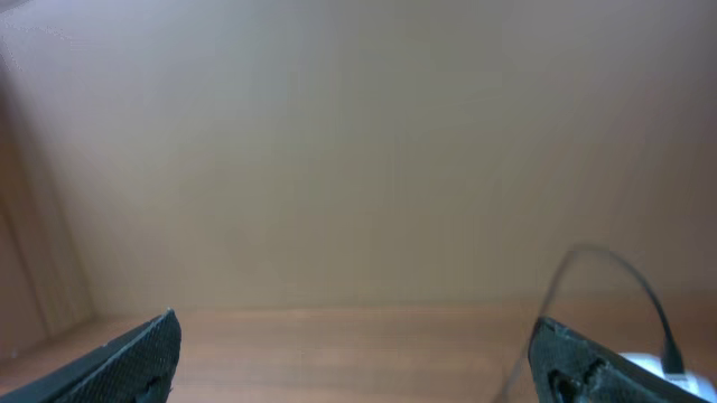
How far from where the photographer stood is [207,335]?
71.1 centimetres

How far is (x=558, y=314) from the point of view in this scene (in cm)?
53.4

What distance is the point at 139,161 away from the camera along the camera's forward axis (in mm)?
792

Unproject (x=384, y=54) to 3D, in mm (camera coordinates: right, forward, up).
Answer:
(48, 582, 235)

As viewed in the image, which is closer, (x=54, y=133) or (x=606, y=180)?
(x=606, y=180)

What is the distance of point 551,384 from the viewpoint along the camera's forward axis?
0.277ft

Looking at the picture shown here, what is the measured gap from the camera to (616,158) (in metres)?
0.52

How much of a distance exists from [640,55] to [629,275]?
31.6 cm

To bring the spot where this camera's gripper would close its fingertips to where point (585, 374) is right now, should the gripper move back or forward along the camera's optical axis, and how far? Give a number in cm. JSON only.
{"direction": "back", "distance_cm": 2.2}

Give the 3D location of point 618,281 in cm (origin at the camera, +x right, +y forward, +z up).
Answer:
(40.3, 54.8, -12.4)

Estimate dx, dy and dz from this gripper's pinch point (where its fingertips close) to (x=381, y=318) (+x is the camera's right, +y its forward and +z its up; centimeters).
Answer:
(4.7, 54.4, -17.3)

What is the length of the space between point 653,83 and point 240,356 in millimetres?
739

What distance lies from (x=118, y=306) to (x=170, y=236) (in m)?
0.29

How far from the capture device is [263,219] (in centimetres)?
72.6

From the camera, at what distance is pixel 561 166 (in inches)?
21.29

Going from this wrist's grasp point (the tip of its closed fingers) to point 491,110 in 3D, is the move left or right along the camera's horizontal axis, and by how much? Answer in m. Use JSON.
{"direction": "right", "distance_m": 0.209}

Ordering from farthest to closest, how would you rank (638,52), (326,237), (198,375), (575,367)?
(326,237) > (198,375) > (638,52) > (575,367)

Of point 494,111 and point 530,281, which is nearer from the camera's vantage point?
point 494,111

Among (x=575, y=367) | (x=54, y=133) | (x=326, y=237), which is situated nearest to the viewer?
(x=575, y=367)

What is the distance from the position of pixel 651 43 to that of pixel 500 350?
1.490 ft

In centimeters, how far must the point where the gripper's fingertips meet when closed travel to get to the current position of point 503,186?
53.6

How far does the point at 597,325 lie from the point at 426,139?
360 mm

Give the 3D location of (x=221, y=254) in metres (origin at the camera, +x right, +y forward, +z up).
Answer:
(-0.287, 0.780, -0.116)

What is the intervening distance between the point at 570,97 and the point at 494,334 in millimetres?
357

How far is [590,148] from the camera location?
523mm

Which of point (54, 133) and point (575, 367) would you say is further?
point (54, 133)

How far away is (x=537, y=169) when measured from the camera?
55.3 cm
